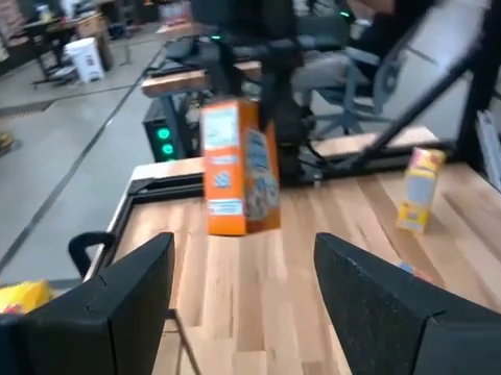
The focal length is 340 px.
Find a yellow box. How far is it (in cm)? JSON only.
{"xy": [20, 298], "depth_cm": 22.6}
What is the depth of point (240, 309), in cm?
51.0
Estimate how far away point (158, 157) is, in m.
2.421
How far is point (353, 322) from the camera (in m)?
0.082
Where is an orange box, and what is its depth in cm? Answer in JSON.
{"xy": [238, 147], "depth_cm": 29.6}
